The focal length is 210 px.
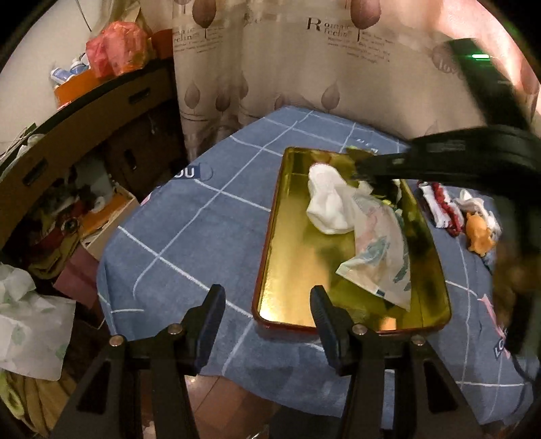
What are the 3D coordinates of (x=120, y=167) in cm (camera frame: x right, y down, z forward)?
(-54.1, -24.4, 60.3)

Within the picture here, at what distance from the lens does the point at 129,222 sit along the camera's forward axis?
243mm

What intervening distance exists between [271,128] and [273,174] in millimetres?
170

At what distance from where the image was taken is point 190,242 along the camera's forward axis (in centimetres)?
22.6

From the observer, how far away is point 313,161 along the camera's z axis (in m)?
0.266

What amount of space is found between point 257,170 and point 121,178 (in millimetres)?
674

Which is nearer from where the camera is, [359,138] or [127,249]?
[127,249]

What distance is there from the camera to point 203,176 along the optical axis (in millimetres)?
299

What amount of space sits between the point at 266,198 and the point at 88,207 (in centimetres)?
82.6

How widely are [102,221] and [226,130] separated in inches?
23.23

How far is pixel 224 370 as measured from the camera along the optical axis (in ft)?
0.475

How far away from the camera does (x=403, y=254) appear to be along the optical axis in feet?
0.554

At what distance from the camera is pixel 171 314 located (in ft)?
0.565

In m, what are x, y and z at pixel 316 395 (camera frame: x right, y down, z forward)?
(0.042, 0.134, 0.129)

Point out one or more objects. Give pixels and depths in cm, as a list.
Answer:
- white sock (328, 202): 20.8 cm
- gold tray (287, 270): 19.6 cm

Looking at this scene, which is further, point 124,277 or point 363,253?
point 124,277

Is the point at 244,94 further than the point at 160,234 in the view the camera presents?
Yes

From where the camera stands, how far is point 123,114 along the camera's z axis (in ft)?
1.564
